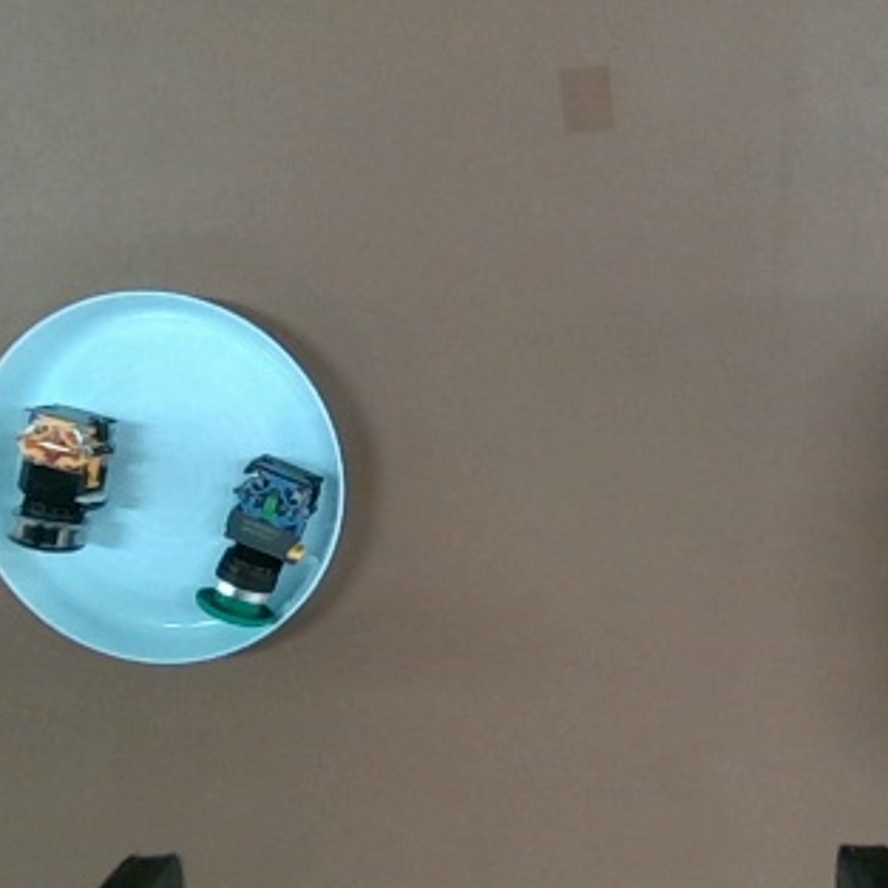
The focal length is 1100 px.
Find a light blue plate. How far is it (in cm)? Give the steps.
Location: (202, 392)
Edge pixels: (154, 293), (154, 662)
Size in the image = 662 - 293 = 369 px
Actual size ≈ 18.3 cm
Depth = focal length * actual size / size in the image = 1100 * 18.3 / 369 = 54.6 cm
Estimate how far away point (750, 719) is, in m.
0.565
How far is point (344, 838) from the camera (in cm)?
57.7
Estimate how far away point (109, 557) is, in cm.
55.2
